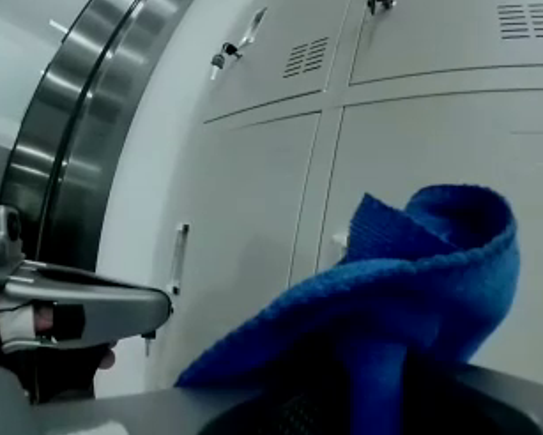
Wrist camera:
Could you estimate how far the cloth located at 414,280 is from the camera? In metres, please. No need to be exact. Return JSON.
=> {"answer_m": 0.07}
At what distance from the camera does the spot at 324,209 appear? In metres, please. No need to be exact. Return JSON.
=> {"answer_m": 0.27}
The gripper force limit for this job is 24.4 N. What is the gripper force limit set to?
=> The gripper force limit is 24.4 N.
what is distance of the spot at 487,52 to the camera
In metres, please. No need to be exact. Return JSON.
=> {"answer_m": 0.19}
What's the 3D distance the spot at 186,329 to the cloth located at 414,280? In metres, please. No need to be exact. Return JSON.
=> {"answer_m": 0.38}
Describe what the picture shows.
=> A blue cloth is held up in front of pale locker doors, with a grey gripper-like device and part of a hand at the left.
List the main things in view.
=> Blue cloth, locker doors, grey device, part of a hand, shiny metal panels
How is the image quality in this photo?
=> The picture is somewhat soft and grainy, with a cool tint.
